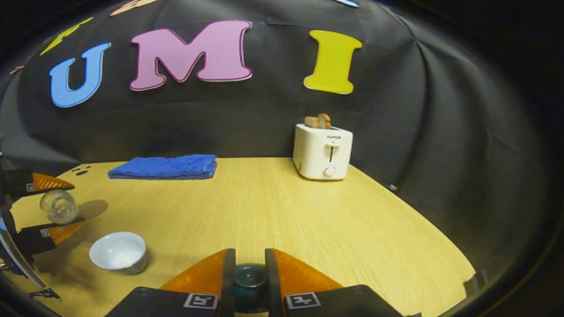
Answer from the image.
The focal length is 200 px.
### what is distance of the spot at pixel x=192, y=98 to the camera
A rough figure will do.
57 cm

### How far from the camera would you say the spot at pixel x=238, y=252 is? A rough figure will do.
25 cm

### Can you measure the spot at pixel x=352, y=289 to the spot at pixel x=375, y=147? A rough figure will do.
79 cm

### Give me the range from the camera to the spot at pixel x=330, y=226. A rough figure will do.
34 cm

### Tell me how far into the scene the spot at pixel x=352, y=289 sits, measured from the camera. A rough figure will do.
7 cm

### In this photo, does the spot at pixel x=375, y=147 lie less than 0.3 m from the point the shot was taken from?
No

